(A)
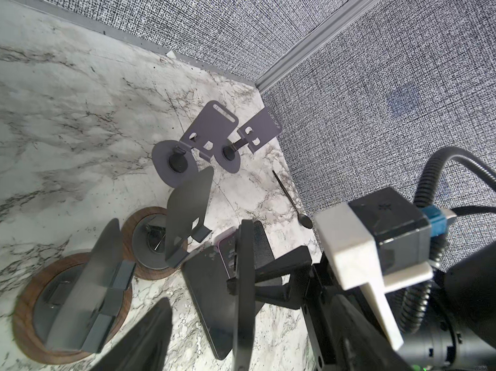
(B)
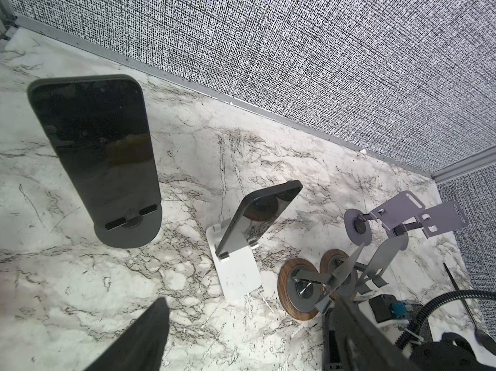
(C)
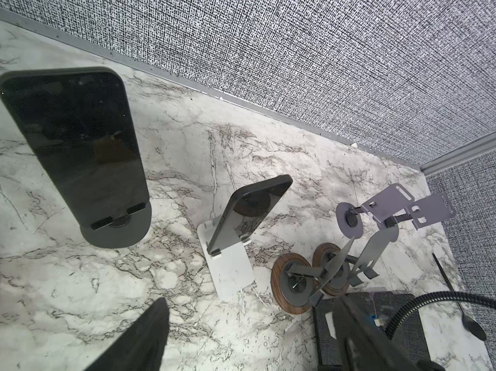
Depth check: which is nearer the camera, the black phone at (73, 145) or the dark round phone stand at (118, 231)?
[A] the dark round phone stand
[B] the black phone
[B]
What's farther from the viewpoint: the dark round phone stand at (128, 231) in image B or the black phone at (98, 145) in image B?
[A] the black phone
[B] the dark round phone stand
[B]
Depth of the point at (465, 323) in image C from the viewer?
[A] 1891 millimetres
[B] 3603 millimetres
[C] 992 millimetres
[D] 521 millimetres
[D]
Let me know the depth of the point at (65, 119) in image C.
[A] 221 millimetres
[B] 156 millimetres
[B]
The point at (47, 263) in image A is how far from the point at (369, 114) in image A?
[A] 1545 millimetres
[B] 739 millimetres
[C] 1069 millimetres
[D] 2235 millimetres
[B]
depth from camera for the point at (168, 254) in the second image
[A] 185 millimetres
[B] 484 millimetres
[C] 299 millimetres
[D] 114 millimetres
[C]
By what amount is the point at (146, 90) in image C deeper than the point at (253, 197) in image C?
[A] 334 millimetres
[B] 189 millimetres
[B]
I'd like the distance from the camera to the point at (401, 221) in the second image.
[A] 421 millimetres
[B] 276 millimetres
[A]
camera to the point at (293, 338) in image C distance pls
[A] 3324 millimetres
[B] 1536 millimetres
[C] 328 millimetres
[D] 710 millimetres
[C]
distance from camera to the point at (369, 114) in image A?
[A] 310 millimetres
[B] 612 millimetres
[B]
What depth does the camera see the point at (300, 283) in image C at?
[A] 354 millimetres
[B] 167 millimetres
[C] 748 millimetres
[A]
